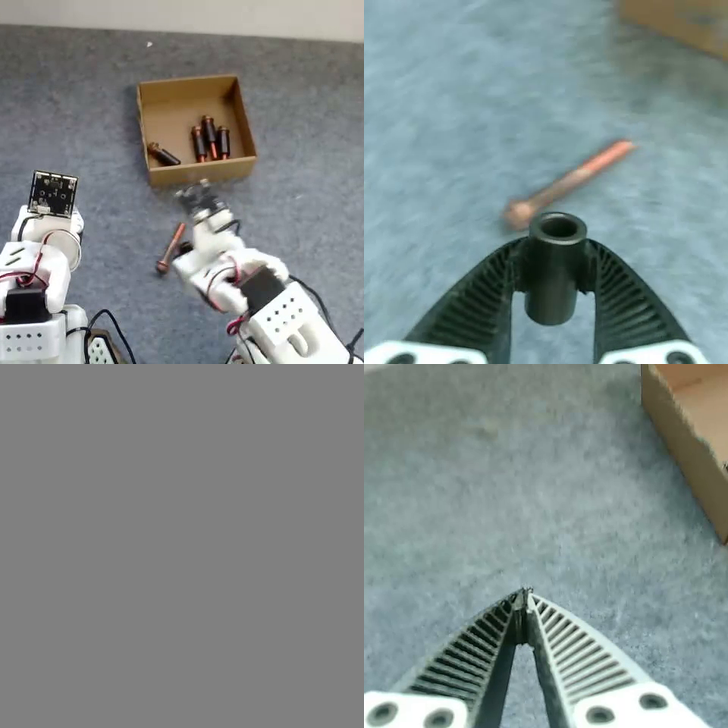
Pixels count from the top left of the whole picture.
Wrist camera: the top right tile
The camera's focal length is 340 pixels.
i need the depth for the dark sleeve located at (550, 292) approx. 11.3 cm
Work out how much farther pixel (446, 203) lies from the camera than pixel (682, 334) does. approx. 11.7 cm
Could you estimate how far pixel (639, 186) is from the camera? approx. 18.1 cm
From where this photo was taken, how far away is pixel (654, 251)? approx. 17.6 cm
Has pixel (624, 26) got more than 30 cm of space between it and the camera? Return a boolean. false
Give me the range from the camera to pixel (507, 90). approx. 19.7 cm
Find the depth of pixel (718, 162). approx. 17.6 cm
